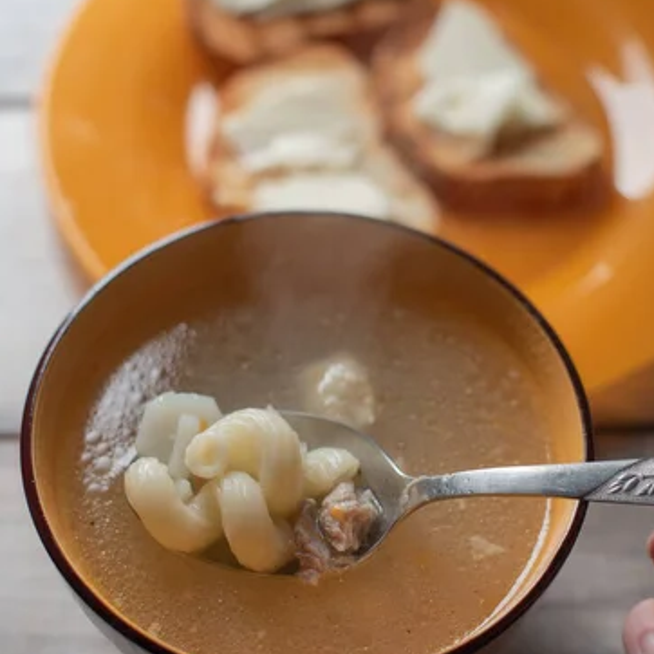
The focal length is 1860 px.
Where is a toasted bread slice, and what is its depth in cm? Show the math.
Location: (306, 170)
Opposite edges: (188, 121), (429, 190)
Size in the image = sqrt((429 - 188)^2 + (190 - 121)^2) = 251 px
Real size: about 8.4 cm
Distance from the camera = focal length * real size / size in the image = 1860 * 8.4 / 251 = 62.2 cm
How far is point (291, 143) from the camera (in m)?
0.635
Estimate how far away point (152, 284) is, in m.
0.472
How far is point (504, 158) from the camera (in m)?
0.639
